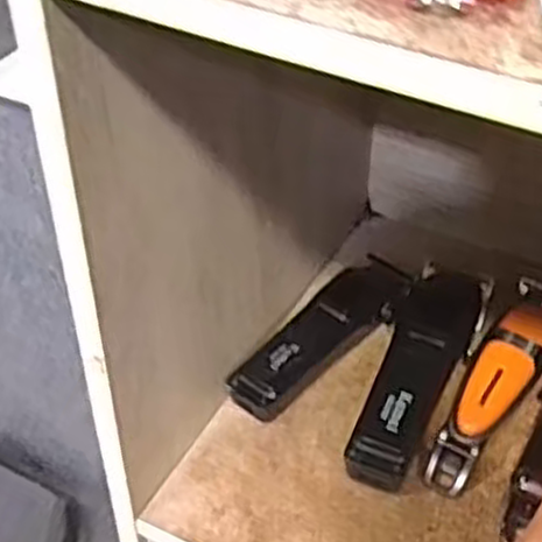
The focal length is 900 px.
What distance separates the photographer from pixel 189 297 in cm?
44.0

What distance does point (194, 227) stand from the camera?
0.421 meters

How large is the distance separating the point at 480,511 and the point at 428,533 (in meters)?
0.032

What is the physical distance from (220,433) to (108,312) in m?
0.154

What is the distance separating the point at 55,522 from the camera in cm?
111.1

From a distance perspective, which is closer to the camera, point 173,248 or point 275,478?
point 173,248

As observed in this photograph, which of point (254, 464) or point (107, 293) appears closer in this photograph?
point (107, 293)

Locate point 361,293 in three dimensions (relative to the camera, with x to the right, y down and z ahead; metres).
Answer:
(0.055, 0.013, 0.546)

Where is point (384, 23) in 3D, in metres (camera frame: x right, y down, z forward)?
(0.030, -0.066, 0.243)

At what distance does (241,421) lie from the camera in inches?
20.18

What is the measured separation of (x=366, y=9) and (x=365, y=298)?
0.308m

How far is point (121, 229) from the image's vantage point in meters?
0.363

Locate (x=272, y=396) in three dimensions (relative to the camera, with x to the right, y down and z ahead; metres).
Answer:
(0.001, 0.069, 0.496)

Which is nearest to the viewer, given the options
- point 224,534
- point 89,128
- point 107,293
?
point 89,128

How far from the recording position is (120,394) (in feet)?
1.334

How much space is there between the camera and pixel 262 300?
0.525 metres

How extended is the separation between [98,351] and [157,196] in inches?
2.76

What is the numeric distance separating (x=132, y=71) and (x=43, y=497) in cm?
88.9

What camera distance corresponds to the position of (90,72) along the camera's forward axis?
1.021ft

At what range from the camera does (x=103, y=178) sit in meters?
0.339

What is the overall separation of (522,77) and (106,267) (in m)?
0.194

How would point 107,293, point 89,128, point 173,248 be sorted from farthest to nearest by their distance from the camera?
point 173,248
point 107,293
point 89,128

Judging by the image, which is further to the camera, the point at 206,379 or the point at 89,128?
the point at 206,379
